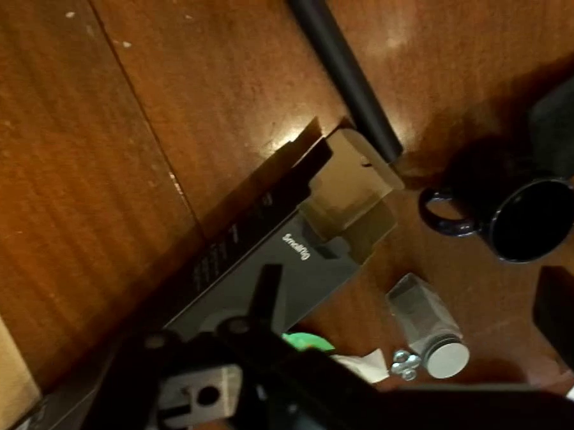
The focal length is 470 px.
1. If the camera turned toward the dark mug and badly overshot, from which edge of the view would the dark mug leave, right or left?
Left.
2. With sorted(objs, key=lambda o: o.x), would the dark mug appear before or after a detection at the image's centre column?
After.
